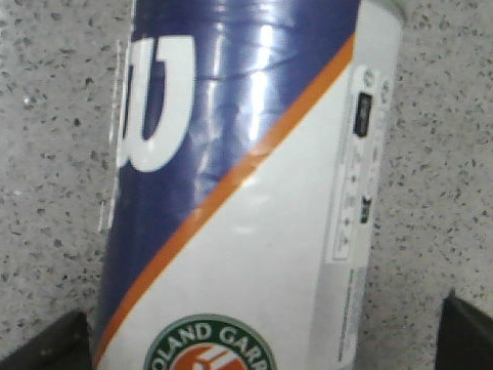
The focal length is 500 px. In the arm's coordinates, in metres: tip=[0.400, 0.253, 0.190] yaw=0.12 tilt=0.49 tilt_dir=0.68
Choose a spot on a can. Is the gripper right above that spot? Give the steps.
Can: pixel (257, 90)
Going straight down, the gripper lands at: (268, 342)
Gap right in the image ~ -0.009 m
Gap up in the image ~ 0.056 m
Image right, in the arm's axes = (cos(yaw), sin(yaw)) = (cos(0.12), sin(0.12)) = (0.993, 0.120)
Image up, in the arm's axes = (-sin(yaw), cos(yaw)) = (-0.120, 0.993)
Move = gap right * image right + gap up * image up = -0.009 * (0.993, 0.120) + 0.056 * (-0.120, 0.993) = (-0.016, 0.055) m
Goal = tip + move = (0.400, 0.253) + (-0.016, 0.055) = (0.384, 0.308) m
Length of the move = sqrt((-0.016)**2 + 0.055**2) = 0.057 m
Lined up (within 0.02 m)? 0.057 >= 0.02, so no
